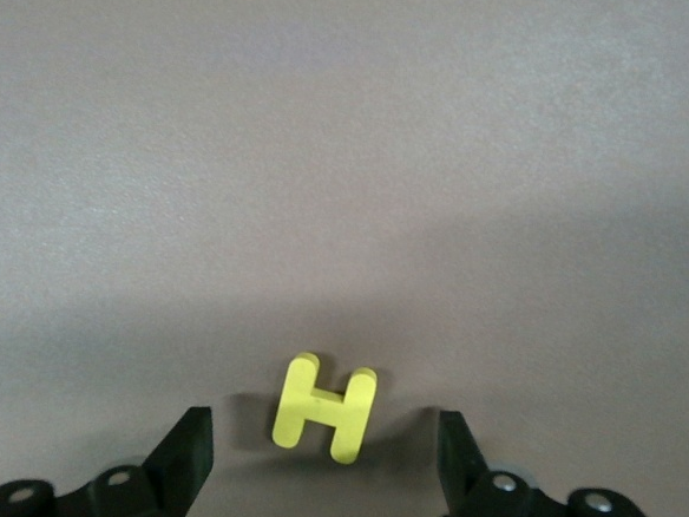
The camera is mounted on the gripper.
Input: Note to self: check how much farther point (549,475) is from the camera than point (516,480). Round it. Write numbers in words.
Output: five centimetres
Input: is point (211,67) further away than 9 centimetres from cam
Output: yes
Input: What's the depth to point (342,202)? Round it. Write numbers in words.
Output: fifteen centimetres
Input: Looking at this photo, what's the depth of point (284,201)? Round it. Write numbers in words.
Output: fifteen centimetres
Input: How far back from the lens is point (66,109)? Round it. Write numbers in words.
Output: fifteen centimetres
